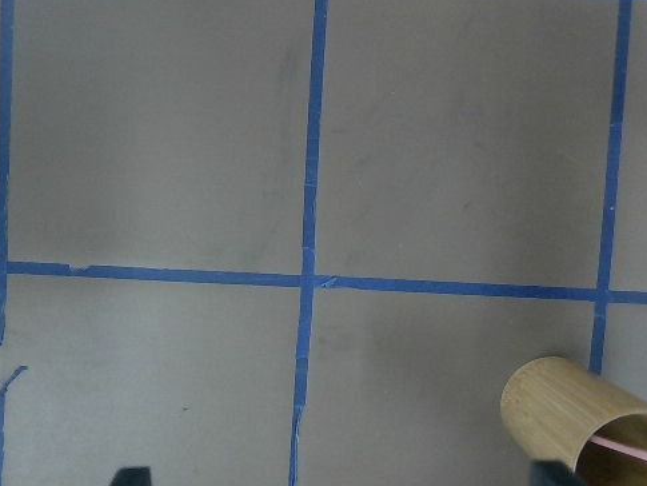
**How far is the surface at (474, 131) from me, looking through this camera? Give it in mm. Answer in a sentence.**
That's 493 millimeters.

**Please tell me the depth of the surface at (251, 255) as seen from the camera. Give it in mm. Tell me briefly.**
Estimated at 492 millimeters.

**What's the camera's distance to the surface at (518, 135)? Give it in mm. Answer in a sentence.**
The camera is 495 millimeters from the surface at (518, 135).

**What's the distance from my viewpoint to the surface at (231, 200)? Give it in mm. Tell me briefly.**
Close to 488 millimeters.

